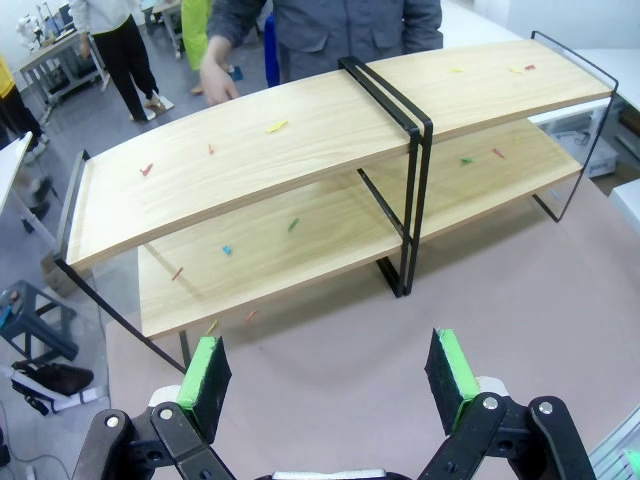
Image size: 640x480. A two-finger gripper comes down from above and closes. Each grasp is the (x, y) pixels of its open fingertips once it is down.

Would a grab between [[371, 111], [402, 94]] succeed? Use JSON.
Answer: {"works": true}

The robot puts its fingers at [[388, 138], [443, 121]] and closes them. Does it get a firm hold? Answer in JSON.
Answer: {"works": false, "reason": "off_balance"}

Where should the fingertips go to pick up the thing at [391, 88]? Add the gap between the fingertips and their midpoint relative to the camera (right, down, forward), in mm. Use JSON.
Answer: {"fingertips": [[360, 108], [411, 94]], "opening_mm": 70, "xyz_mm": [79, -172, 407]}

